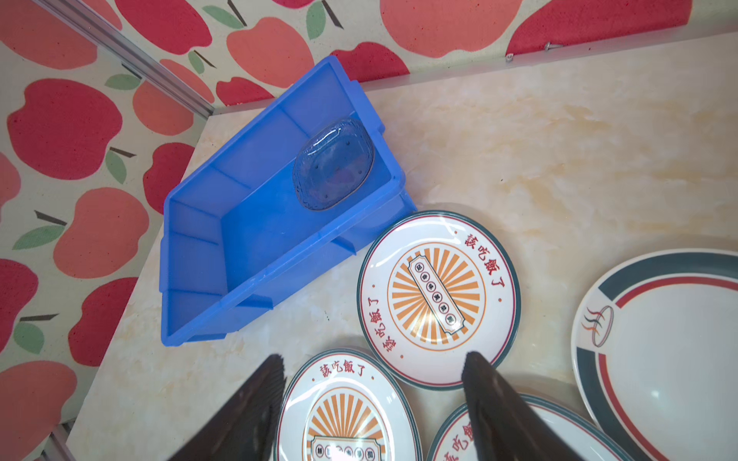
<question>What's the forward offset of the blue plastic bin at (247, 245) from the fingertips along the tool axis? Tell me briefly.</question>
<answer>I'd say 32.2cm.</answer>
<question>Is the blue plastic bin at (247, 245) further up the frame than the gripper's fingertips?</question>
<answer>Yes.</answer>
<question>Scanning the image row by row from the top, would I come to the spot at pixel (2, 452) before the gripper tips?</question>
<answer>No.</answer>
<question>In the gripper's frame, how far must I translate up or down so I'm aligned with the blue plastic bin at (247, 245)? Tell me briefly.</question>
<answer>The gripper should go 15.2cm down.</answer>
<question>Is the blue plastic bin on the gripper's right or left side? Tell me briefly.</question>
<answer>Left.</answer>
